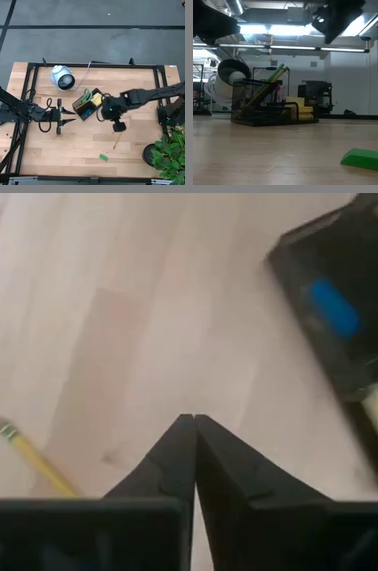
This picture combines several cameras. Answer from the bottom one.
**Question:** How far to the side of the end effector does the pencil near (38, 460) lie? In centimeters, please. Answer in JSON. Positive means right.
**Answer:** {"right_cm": -10.7}

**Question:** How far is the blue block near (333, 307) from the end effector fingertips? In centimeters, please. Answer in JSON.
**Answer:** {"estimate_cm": 18.5}

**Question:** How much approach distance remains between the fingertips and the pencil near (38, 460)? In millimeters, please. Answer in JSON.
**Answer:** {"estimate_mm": 130}

